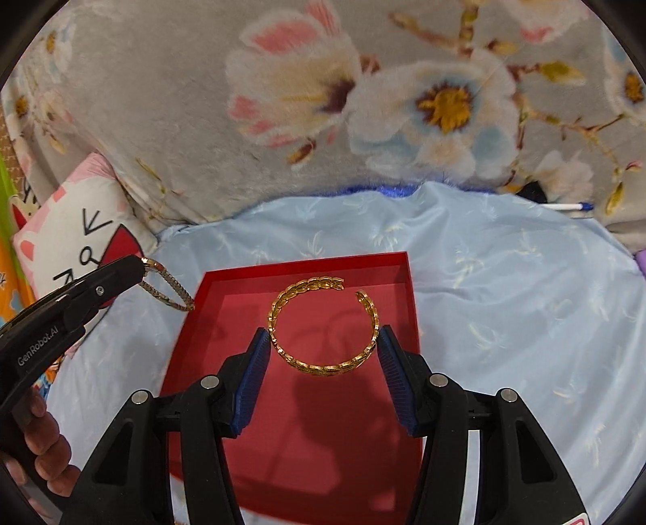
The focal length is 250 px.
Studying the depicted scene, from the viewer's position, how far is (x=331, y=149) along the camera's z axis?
0.300 metres

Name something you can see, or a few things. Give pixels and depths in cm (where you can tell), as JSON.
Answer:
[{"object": "gold open cuff bracelet", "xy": [323, 370]}, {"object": "shallow red box", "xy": [194, 323], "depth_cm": 26.0}, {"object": "pen", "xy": [569, 207]}]

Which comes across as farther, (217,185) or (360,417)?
(217,185)

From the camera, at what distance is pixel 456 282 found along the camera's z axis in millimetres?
234

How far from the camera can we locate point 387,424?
18.0 centimetres

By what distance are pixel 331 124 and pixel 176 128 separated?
0.748ft

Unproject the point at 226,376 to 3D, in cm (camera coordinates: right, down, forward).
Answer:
(-3.5, 3.7, 7.9)

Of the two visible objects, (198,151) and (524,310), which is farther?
(198,151)

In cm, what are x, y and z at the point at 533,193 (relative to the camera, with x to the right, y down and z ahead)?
(30.9, -11.6, 26.1)

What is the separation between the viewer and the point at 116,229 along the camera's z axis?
14.76 inches

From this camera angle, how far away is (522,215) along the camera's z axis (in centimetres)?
24.1

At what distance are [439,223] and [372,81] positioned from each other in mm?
174

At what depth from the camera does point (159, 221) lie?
0.494m

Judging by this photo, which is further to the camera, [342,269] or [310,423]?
[342,269]

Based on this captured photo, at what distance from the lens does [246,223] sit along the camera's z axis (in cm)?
39.1

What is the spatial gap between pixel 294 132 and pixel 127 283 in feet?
0.854

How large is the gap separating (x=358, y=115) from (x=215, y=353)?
327 mm

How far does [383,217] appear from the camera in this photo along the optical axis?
29.4cm
